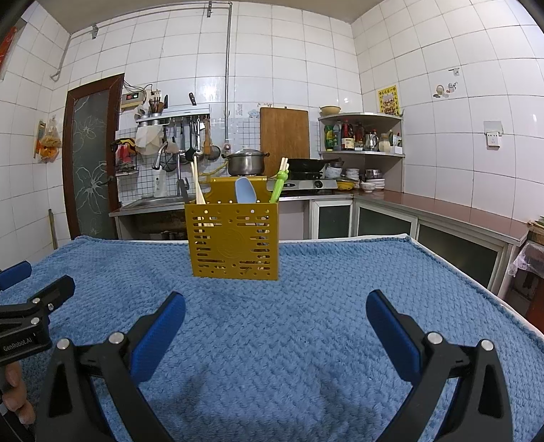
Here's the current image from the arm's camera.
Input: How do the spot at pixel (277, 76) and the spot at pixel (385, 341) compare, which is closer to the camera?
Output: the spot at pixel (385, 341)
Input: am i right that the spot at pixel (374, 129) is further from camera than the spot at pixel (418, 204)
(Y/N)
Output: Y
Input: Estimate how far the spot at pixel (418, 204) lies from the spot at pixel (385, 341) in the physical scene.
Output: 1.20 metres
Input: Looking at this photo, what's the depth of the spot at pixel (99, 143)?
Output: 1.36 metres
Input: distance from camera to the spot at pixel (418, 153)?
Output: 1.37 metres
Input: Please give distance of the spot at pixel (374, 129) from the spot at pixel (99, 143).
Output: 2.40 metres
